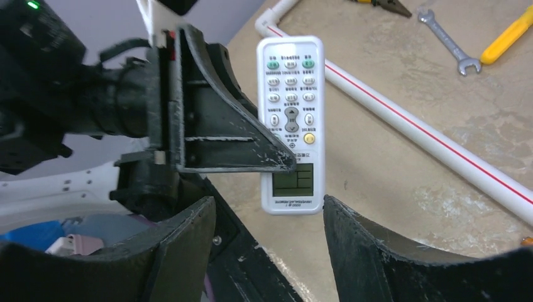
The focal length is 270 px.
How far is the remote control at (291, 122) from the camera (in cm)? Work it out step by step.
True span ≈ 12.8 cm
Edge pixels: (290, 37), (294, 215)
Apparent span = √((294 - 290)² + (215 - 37)²) = 178 px
Distance = focal length × true span / apparent span = 270 × 12.8 / 178 = 19.4 cm
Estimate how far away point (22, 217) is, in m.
0.35
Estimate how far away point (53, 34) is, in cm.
17.2
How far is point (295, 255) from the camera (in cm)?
35.0
